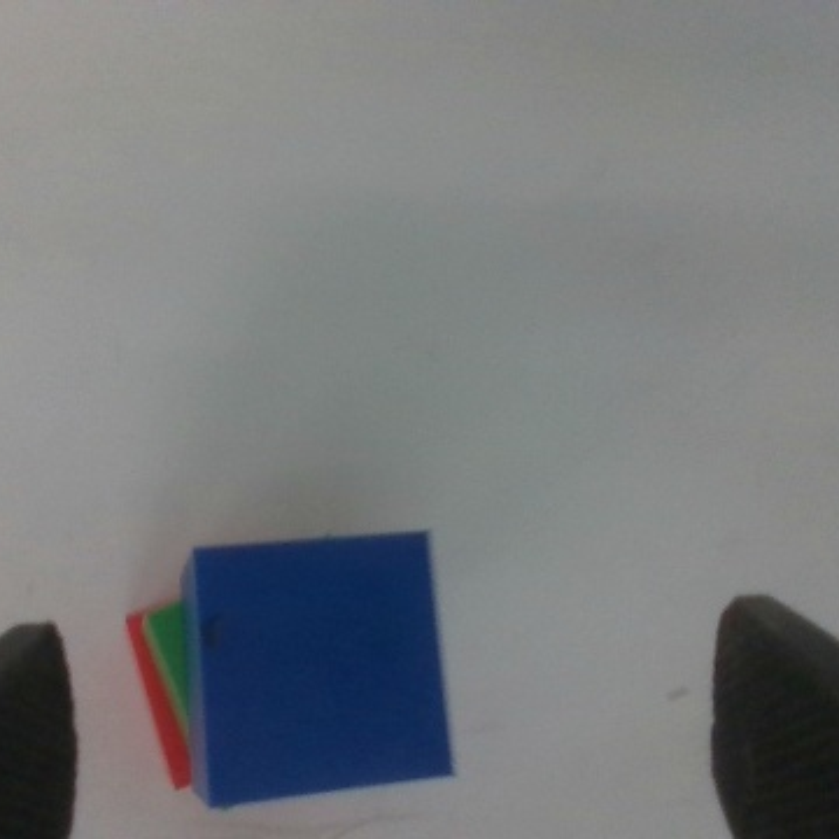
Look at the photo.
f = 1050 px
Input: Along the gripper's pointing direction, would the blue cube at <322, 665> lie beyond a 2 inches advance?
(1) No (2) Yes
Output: 2
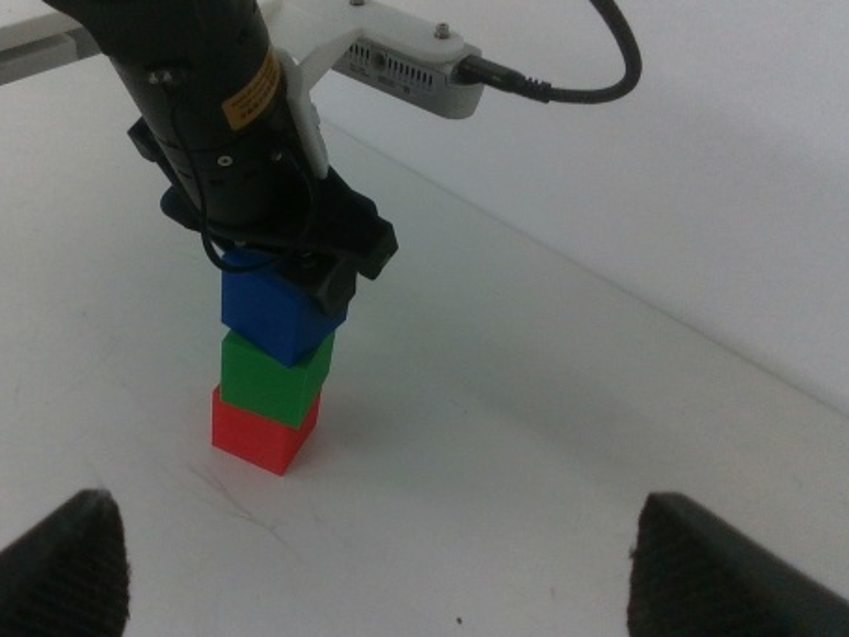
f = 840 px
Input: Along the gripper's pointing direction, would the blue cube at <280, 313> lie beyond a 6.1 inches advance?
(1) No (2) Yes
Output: 2
